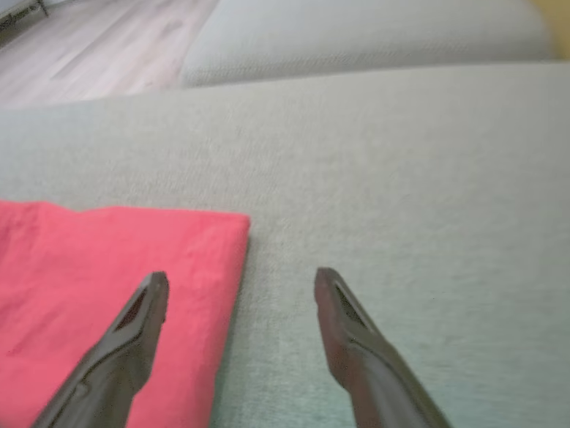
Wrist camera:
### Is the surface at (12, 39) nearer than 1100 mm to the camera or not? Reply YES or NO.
NO

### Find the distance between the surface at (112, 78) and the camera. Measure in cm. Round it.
I'd say 150 cm.

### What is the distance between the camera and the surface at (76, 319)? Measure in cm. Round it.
17 cm from the camera.

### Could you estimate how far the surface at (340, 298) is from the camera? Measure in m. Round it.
It's 0.09 m away.

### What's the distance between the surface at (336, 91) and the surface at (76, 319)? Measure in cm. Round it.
Looks like 30 cm.

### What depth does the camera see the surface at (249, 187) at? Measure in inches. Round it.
The depth is 10 in.

